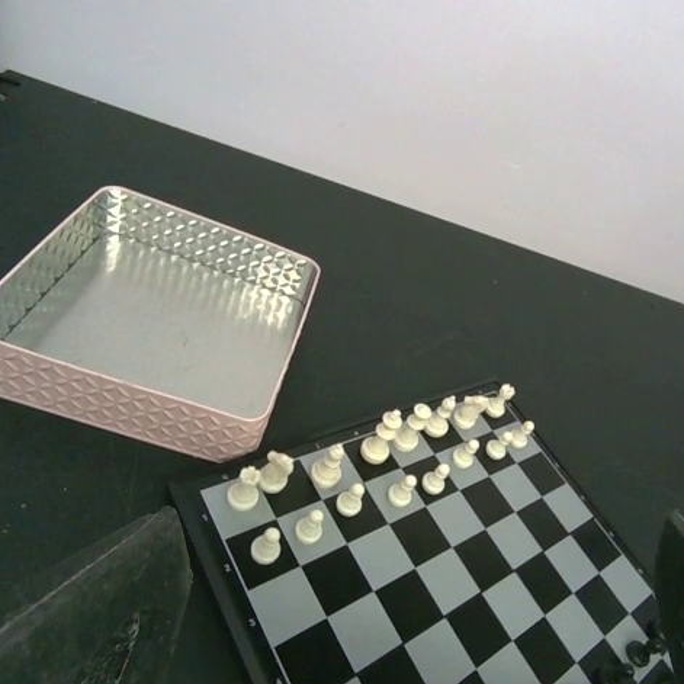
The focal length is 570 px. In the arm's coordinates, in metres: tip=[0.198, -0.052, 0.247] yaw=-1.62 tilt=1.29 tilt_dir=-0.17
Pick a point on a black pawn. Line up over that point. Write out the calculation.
Black pawn: at (613, 674)
Going straight down, the gripper lands: below the image
Error right in the image ~ 0.220 m
Error up in the image ~ 0.072 m
Image right, in the arm's axes = (cos(yaw), sin(yaw)) = (cos(-1.62), sin(-1.62)) = (-0.049, -0.999)
Image up, in the arm's axes = (-sin(yaw), cos(yaw)) = (0.999, -0.049)
Move = error right * image right + error up * image up = 0.220 * (-0.049, -0.999) + 0.072 * (0.999, -0.049) = (0.061, -0.223) m
Target = tip + move = (0.198, -0.052) + (0.061, -0.223) = (0.259, -0.275) m
Length of the move = sqrt(0.061**2 + (-0.223)**2) = 0.231 m
Lined up to begin with (within 0.02 m)? 0.231 >= 0.02, so no
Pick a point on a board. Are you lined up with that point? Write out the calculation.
Board: at (494, 587)
Going straight down, the gripper lands: below the image
Error right in the image ~ 0.145 m
Error up in the image ~ 0.114 m
Image right, in the arm's axes = (cos(yaw), sin(yaw)) = (cos(-1.62), sin(-1.62)) = (-0.049, -0.999)
Image up, in the arm's axes = (-sin(yaw), cos(yaw)) = (0.999, -0.049)
Move = error right * image right + error up * image up = 0.145 * (-0.049, -0.999) + 0.114 * (0.999, -0.049) = (0.107, -0.150) m
Target = tip + move = (0.198, -0.052) + (0.107, -0.150) = (0.305, -0.202) m
Length of the move = sqrt(0.107**2 + (-0.150)**2) = 0.184 m
Lined up (within 0.02 m)? 0.184 >= 0.02, so no
